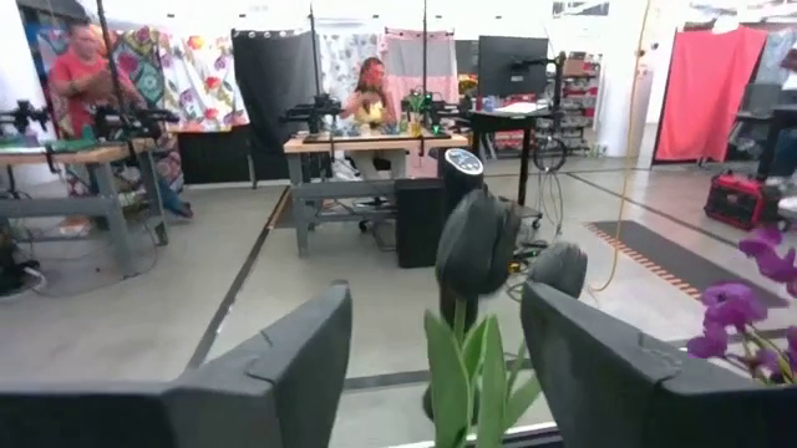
Should the hand be moved left or right to match up with the dark buds @ 473,244?
right

Would the hand remain short of the dark buds @ 473,244 following a 4 inches forward move along its axis? True or false?
False.

